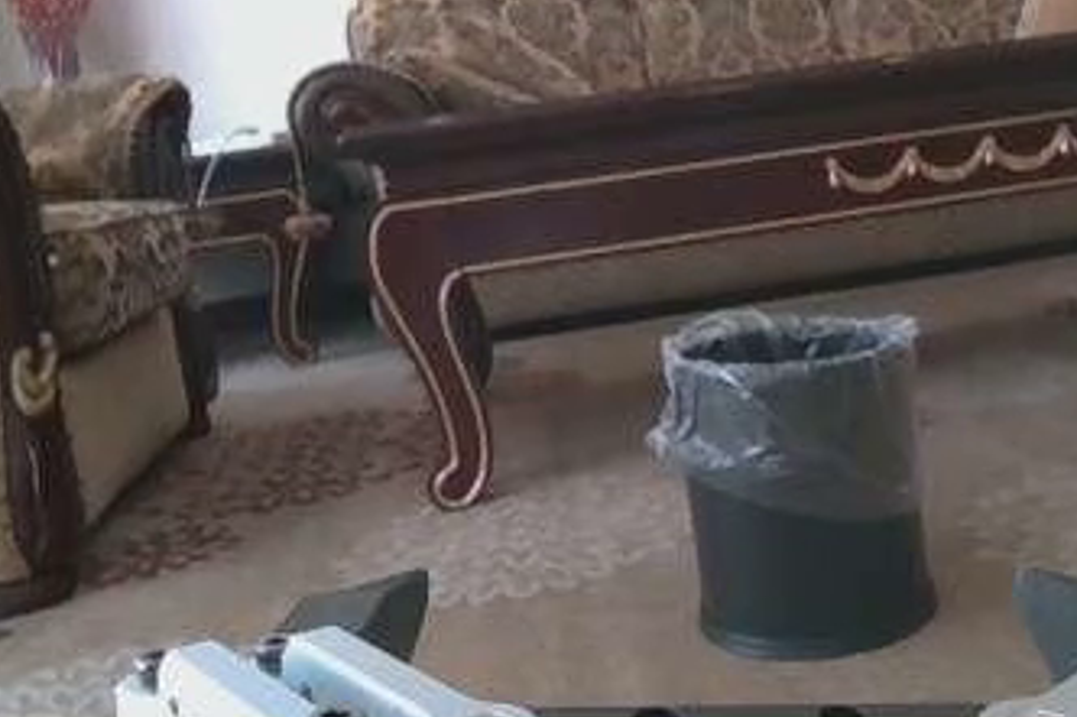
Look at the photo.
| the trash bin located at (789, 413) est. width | 200mm |
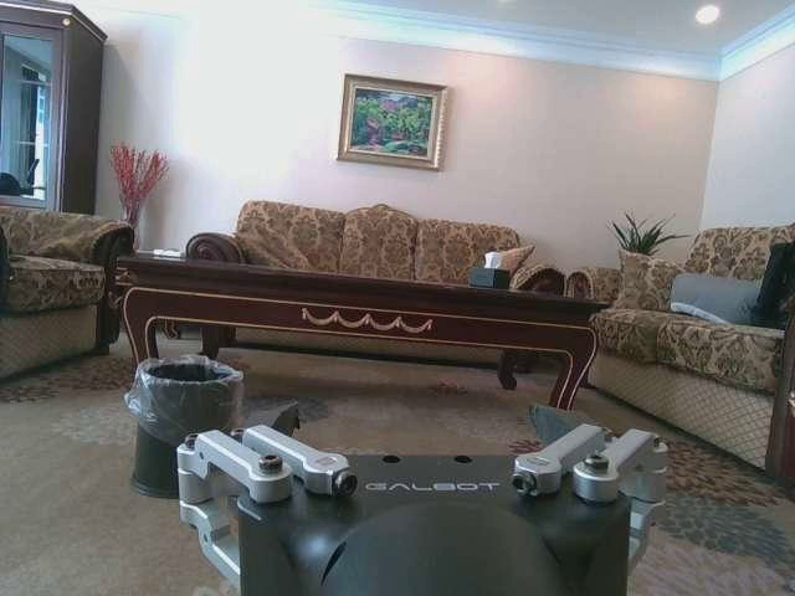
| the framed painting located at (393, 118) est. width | 791mm |
